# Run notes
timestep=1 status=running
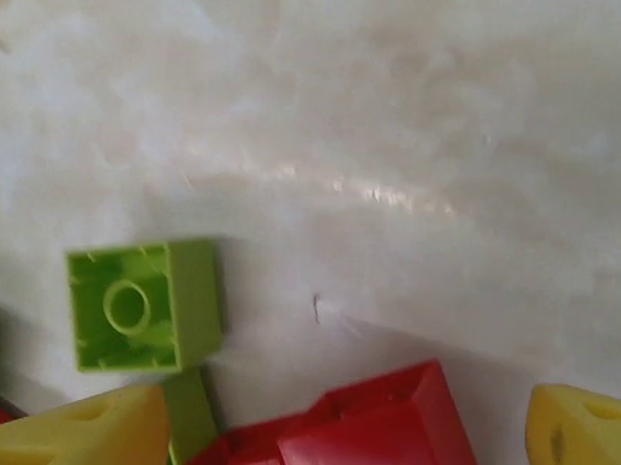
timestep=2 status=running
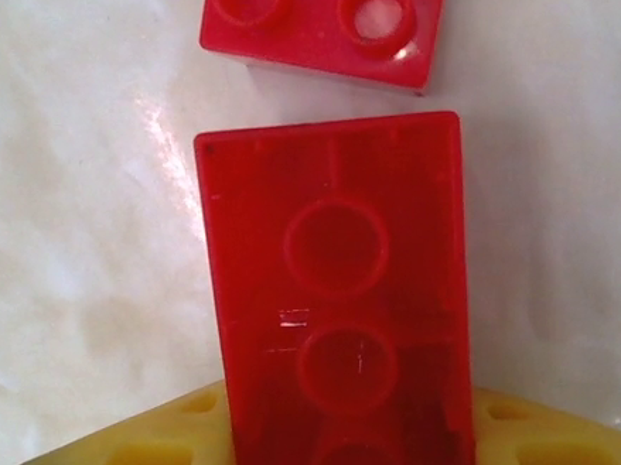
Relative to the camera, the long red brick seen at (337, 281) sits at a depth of 7.1 cm.
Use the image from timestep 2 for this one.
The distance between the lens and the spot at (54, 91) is 10.1 cm.
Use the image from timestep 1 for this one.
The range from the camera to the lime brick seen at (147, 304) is 14.1 cm.
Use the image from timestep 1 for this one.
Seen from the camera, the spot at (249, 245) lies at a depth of 15.4 cm.
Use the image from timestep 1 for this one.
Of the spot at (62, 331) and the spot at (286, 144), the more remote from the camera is the spot at (62, 331).
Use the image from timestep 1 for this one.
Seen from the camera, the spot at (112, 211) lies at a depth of 17.0 cm.
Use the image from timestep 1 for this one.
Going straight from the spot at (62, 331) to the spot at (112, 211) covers 4.2 cm.
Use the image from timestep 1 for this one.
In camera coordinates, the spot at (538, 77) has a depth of 12.5 cm.
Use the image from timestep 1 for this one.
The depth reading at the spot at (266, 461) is 12.0 cm.
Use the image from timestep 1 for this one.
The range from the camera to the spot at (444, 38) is 13.2 cm.
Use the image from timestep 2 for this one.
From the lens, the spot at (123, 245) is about 10.3 cm away.
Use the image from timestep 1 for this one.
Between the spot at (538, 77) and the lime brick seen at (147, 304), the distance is 10.9 cm.
